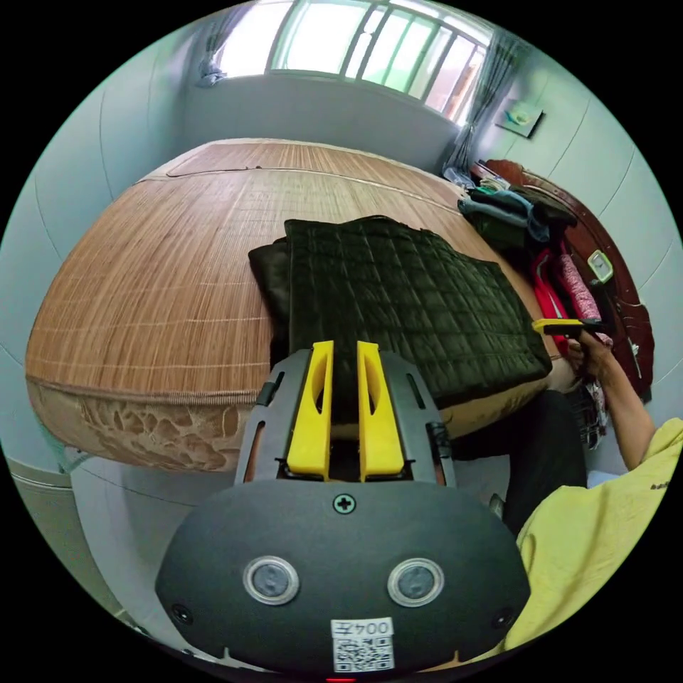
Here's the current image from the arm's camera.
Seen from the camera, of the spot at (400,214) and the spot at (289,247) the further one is the spot at (400,214).
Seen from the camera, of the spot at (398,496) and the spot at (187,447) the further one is the spot at (187,447).
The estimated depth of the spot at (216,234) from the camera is 324 millimetres.
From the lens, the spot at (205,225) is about 332 millimetres away.
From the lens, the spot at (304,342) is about 203 millimetres away.
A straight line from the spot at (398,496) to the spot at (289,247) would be 339 millimetres long.
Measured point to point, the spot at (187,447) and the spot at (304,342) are 207 millimetres apart.
